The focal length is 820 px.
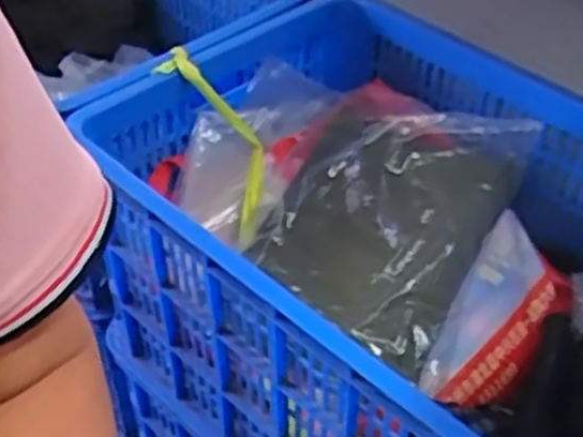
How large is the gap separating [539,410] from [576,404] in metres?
0.04

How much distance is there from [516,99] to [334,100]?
0.718 feet

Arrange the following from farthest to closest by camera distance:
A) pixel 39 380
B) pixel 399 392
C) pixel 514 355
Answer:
pixel 514 355
pixel 399 392
pixel 39 380

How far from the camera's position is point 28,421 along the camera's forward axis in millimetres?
356

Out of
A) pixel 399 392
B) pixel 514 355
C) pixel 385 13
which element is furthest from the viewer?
pixel 385 13

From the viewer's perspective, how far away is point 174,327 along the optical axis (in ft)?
2.71

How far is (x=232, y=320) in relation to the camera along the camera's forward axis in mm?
730

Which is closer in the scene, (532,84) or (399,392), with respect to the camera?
(399,392)

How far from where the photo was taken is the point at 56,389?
0.36 meters

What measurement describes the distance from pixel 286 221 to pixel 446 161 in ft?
0.59

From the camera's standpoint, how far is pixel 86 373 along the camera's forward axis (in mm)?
375

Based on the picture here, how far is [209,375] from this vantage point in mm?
820

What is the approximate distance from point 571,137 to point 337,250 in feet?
0.90

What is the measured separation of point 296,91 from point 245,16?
0.20m

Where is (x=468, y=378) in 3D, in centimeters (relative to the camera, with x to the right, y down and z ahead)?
(17.1, 15.4, 78.7)

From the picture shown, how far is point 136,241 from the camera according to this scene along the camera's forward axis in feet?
2.56

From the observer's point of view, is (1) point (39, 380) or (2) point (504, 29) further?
(2) point (504, 29)

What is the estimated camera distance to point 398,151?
0.85 meters

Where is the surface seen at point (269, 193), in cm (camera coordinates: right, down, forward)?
(-2.4, -2.7, 89.6)

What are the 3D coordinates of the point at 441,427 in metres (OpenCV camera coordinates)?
(0.098, 0.138, 0.537)

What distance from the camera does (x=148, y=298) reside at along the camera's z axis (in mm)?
835

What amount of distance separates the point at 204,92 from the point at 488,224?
1.051 ft

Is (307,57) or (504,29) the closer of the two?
(504,29)
